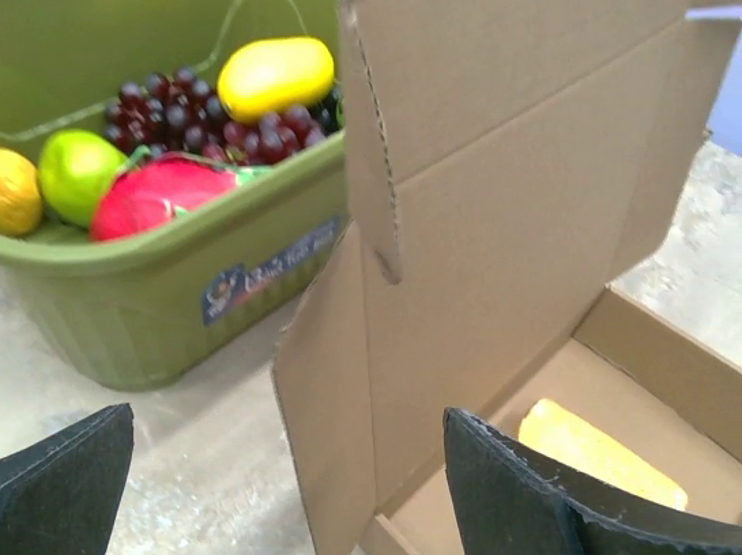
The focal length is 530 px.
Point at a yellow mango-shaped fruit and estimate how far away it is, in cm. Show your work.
Location: (274, 74)
Edges: (264, 40), (285, 108)
Size in pixels = √((285 - 264)² + (108 - 40)²) = 71 px
True size ≈ 6.1 cm
Distance from the camera = focal length × true size / size in pixels = 530 × 6.1 / 71 = 45.5 cm
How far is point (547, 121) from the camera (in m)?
0.216
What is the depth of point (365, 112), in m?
0.140
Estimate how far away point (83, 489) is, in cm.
11.5
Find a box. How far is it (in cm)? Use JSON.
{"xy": [526, 135], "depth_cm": 20.9}
